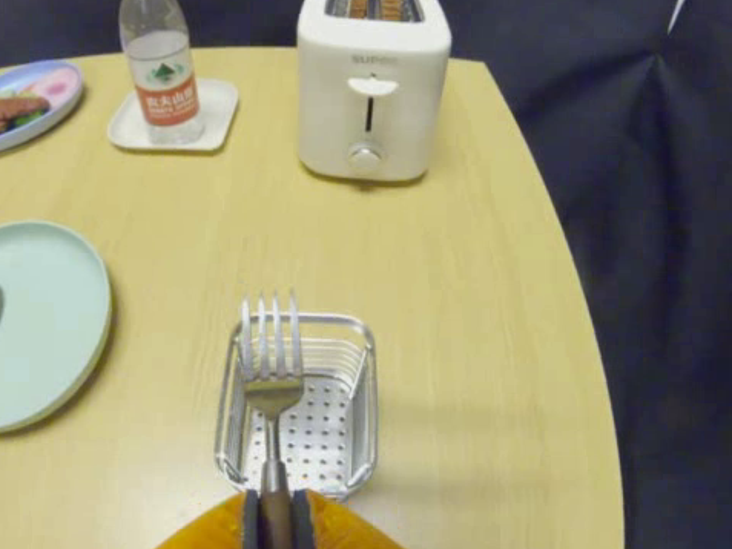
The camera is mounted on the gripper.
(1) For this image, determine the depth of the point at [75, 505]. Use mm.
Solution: From the viewpoint of this photo, the point at [75, 505] is 243 mm away.
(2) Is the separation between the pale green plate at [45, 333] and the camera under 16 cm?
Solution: No
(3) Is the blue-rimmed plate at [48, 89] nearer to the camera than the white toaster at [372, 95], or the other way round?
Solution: Of the blue-rimmed plate at [48, 89] and the white toaster at [372, 95], the one nearer the lens is the white toaster.
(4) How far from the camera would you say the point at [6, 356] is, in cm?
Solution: The distance from the camera to the point at [6, 356] is 30.1 cm.
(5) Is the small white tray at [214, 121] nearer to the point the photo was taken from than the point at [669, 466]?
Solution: Yes
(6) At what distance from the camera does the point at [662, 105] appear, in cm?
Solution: In camera coordinates, the point at [662, 105] has a depth of 65.7 cm.
